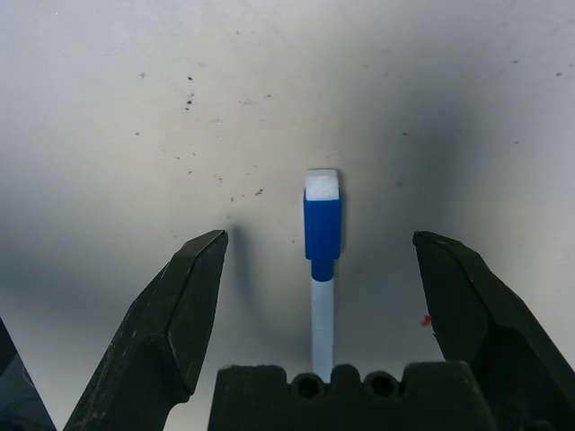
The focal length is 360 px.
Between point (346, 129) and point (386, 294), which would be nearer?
point (346, 129)

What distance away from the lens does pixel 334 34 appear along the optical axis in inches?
3.96

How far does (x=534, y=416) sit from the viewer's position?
0.221ft

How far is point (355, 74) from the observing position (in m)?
0.105

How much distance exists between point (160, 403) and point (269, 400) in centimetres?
3.4

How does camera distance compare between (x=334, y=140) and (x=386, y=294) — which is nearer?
(x=334, y=140)

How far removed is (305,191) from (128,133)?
6.3 cm

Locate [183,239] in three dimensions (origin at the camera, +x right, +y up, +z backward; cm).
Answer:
(-4.0, -1.0, -13.5)

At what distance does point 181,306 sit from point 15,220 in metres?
0.098

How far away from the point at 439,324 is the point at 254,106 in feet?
0.285

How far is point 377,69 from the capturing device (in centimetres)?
10.4

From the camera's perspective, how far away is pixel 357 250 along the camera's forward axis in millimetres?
133

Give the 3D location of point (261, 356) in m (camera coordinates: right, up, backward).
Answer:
(-0.012, -0.066, -0.162)

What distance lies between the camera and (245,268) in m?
0.140

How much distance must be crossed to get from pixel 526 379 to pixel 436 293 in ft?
0.124

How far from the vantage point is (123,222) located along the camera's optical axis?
0.438ft

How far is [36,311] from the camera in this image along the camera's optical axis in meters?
0.157

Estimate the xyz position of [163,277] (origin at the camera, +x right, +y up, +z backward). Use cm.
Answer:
(-3.3, -1.6, -9.2)

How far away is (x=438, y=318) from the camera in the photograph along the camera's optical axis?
10.4 cm

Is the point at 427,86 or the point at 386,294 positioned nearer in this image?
the point at 427,86

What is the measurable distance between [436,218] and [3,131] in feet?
0.509
